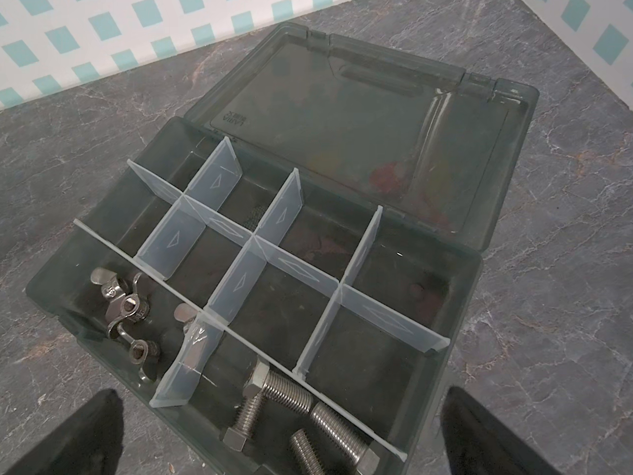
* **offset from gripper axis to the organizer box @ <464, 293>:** 12.5 centimetres to the right, then 5.2 centimetres down
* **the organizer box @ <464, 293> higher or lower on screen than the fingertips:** higher
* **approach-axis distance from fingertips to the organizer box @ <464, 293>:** 11.7 centimetres
